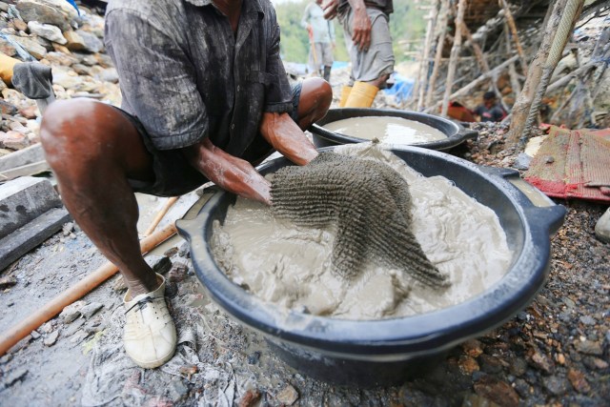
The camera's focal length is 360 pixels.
The muddy shorts at [178, 167] is at a depth of 82.9 centimeters.
In this image, the depth of the white sneaker is roughly 75.0 centimeters.
Point [62, 274] has a depth from the camera of 100.9 centimeters.
Point [510, 303] and point [85, 110] differ in depth, and the closer of them is point [510, 303].
Seen from the camera, point [561, 285] lies at a depth of 80.0 centimeters.
